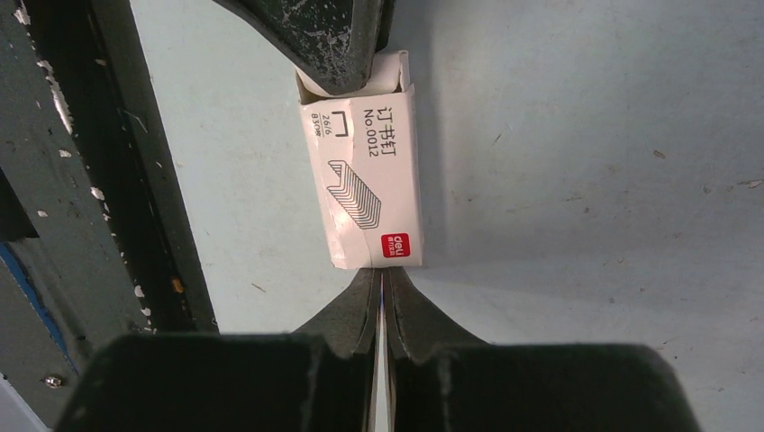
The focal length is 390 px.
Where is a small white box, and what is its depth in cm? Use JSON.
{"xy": [359, 126], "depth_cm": 10.4}
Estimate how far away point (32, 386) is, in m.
0.240
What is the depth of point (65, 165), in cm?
14.6
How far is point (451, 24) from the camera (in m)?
0.103
